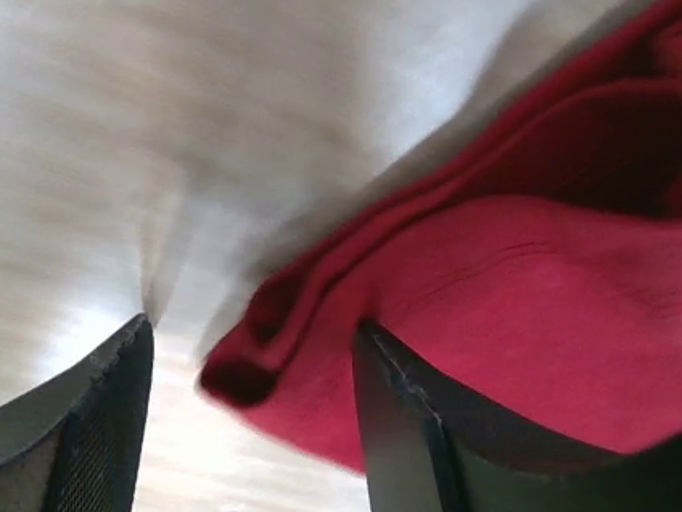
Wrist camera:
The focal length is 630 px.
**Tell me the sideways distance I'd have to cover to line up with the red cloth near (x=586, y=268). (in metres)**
0.07 m to the right

